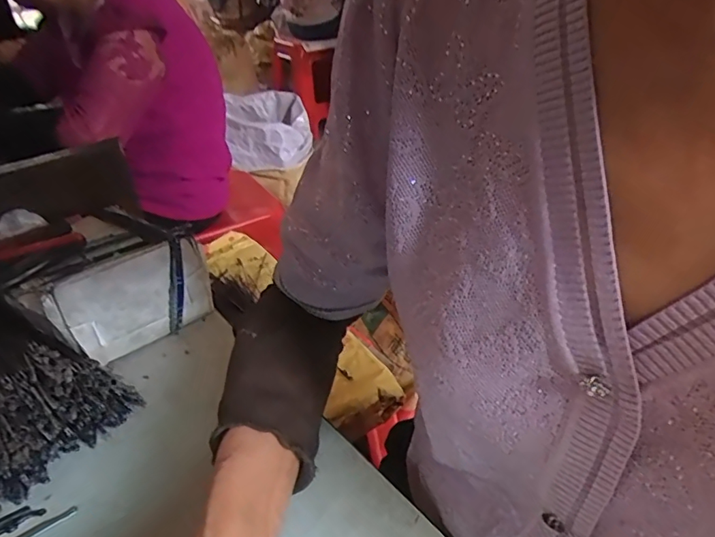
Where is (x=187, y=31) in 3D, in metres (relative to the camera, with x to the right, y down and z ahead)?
(-0.318, -0.444, 0.958)

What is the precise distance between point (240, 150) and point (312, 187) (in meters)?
1.244

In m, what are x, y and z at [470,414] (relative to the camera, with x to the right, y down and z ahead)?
(0.051, 0.065, 0.229)

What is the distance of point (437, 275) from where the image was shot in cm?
23.1

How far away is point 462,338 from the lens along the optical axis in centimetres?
22.3

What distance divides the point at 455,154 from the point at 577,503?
158mm

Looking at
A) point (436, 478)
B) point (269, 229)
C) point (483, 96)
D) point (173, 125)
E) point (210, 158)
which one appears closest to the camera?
point (483, 96)

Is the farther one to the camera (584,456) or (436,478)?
(436,478)

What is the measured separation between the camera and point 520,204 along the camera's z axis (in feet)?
0.650

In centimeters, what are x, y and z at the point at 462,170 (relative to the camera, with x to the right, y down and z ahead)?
(4.4, -4.2, 21.8)

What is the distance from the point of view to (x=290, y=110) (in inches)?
63.55

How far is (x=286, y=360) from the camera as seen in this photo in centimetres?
32.0

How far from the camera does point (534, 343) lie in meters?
0.204

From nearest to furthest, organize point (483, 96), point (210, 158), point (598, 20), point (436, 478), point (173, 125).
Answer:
point (598, 20), point (483, 96), point (436, 478), point (173, 125), point (210, 158)

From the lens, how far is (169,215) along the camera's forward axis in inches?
37.77

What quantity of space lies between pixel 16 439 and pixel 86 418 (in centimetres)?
4.0

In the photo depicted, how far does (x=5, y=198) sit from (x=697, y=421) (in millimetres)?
560

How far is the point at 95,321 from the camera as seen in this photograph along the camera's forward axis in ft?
1.279

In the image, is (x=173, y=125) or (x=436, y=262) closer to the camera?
(x=436, y=262)

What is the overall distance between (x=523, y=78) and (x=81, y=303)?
1.109ft

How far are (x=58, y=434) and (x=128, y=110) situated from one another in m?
0.596

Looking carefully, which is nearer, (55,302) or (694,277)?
(694,277)

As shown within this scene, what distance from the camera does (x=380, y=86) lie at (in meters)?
0.239
